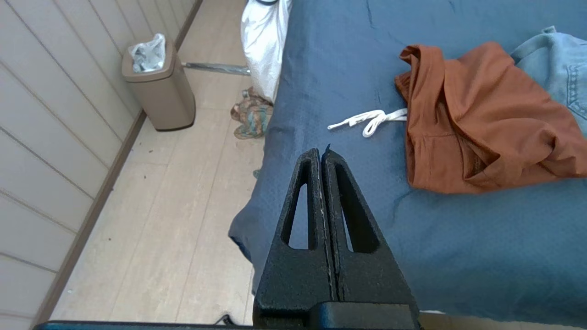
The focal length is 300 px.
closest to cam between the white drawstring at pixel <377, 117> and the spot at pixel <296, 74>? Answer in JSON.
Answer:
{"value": "white drawstring at pixel <377, 117>"}
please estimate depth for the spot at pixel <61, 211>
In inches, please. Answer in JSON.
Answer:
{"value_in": 38.0}
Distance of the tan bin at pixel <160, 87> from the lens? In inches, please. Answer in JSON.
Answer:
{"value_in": 43.8}
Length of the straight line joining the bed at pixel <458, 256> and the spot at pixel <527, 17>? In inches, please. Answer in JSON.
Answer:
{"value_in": 23.5}
